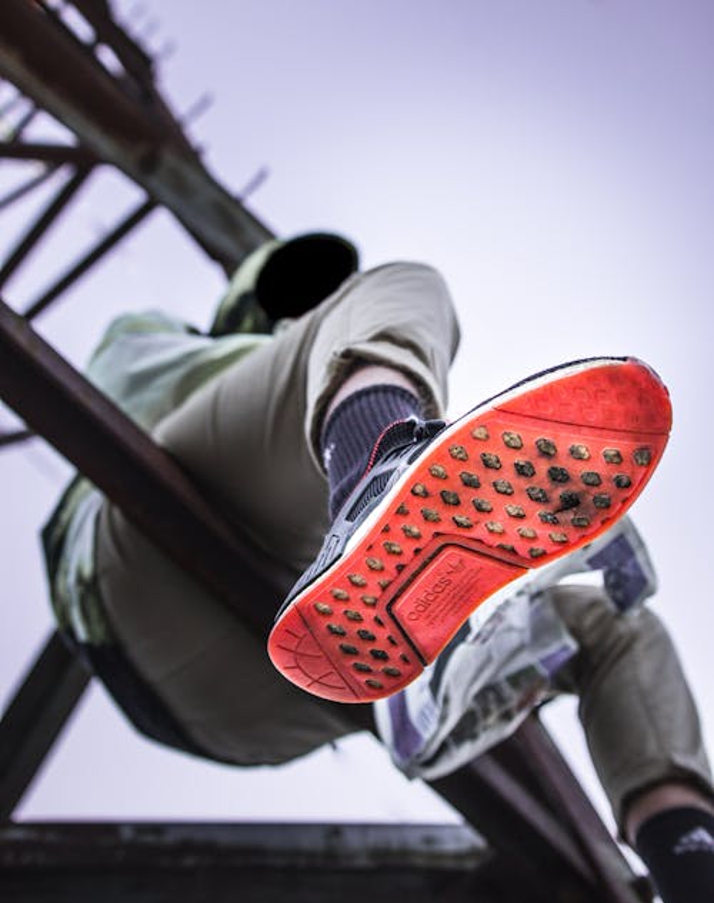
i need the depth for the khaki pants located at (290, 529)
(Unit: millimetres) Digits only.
1171
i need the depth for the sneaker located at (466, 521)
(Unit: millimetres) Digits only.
827
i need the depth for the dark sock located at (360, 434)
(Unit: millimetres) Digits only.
895
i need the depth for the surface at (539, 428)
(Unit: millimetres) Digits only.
799
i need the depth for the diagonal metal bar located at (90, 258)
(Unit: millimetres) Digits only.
2039
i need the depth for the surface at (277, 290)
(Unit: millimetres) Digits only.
1344
